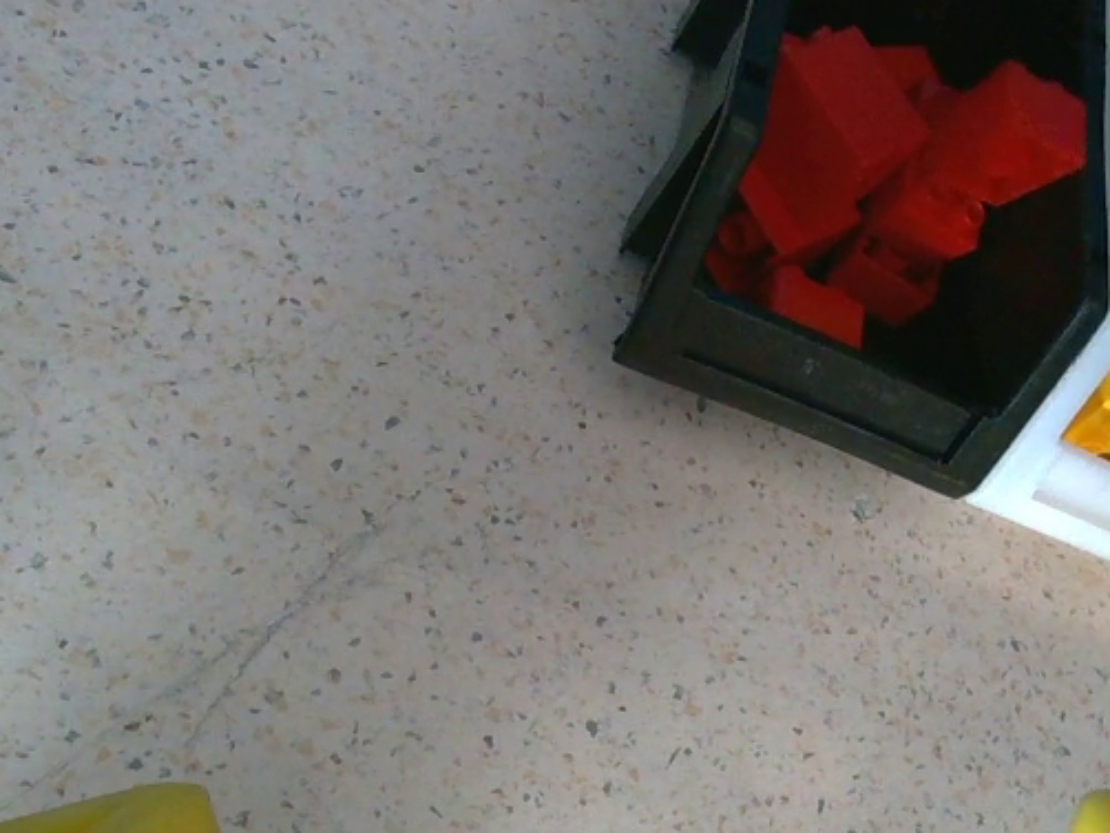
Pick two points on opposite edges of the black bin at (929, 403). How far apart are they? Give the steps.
True span ≈ 13.9 cm
Edges: (624, 243), (1106, 243)
Apparent span = 1106 − 624 = 482 px
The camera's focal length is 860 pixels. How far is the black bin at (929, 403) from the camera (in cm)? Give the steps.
Distance = focal length × true span ÷ apparent span = 860 × 13.9 ÷ 482 = 24.8 cm
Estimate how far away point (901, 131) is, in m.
0.24
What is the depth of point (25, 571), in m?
0.19
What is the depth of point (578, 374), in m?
0.26
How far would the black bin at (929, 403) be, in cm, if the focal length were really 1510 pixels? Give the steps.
Distance = focal length × true span ÷ apparent span = 1510 × 13.9 ÷ 482 = 43.5 cm
